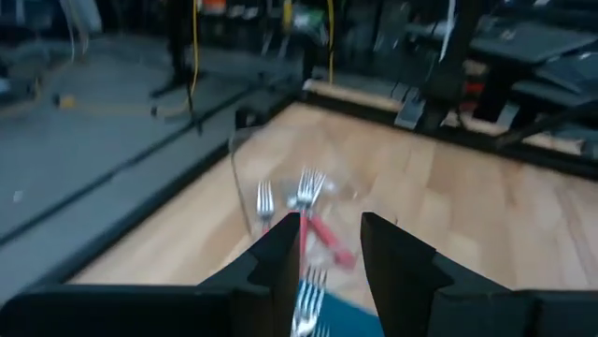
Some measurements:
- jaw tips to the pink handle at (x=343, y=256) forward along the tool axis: 26.9cm.
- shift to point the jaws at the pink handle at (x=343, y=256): 4.8cm to the right, 20.6cm down.
